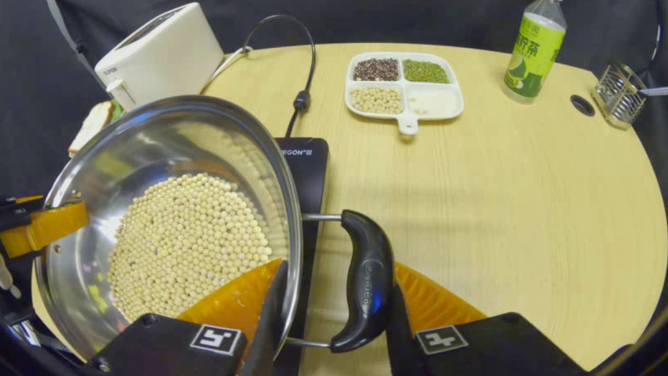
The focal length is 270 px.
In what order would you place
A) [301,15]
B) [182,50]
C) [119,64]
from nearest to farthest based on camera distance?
1. [119,64]
2. [182,50]
3. [301,15]

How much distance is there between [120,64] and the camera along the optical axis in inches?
9.11

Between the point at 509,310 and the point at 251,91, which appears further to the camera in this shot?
the point at 251,91

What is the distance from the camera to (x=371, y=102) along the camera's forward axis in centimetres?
28.0

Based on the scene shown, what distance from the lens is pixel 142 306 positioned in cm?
16.5

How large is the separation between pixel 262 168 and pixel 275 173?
0.029 meters

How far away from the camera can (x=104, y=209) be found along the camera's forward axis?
0.201 m

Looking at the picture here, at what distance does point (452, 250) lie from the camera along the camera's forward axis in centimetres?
19.7

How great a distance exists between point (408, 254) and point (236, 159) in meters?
0.161

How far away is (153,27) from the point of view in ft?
0.947

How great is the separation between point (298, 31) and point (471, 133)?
0.444 m

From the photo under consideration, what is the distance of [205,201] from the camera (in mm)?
215

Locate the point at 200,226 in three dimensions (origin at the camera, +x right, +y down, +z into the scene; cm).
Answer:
(-11.4, 3.9, 20.5)

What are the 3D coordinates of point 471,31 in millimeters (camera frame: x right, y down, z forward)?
(305, -373, 422)

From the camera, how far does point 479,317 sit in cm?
8.1

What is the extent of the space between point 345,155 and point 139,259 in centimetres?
23.6

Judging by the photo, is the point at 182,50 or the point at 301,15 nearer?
the point at 182,50

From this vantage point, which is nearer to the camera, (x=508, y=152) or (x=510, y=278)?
(x=510, y=278)

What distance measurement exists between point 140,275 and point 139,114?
6.60 inches

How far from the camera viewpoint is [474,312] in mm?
85

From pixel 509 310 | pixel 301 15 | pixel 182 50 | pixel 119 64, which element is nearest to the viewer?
pixel 509 310

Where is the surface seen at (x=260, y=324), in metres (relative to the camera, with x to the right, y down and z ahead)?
(-0.027, 0.059, 0.085)

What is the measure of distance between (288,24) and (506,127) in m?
0.482
